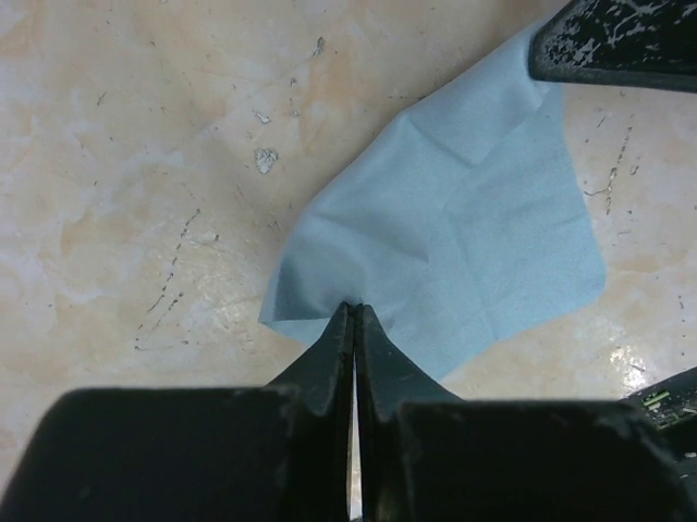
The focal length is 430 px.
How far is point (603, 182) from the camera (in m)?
0.16
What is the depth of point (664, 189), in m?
0.16
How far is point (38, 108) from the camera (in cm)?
15.2
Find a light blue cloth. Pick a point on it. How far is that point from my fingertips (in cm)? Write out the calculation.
Where the fingertips would meet: at (356, 316), depth ≈ 14.9 cm
Light blue cloth: at (453, 228), depth ≈ 16.2 cm
Ahead = object depth - fingertip depth = 16.2 - 14.9 = 1.3 cm
Right of the fingertips ≈ 3.7 cm
Down from the fingertips ≈ -3.2 cm
Total distance = sqrt(ahead^2 + right^2 + down^2) = sqrt(1.3^2 + 3.7^2 + (-3.2)^2) = 5.1 cm
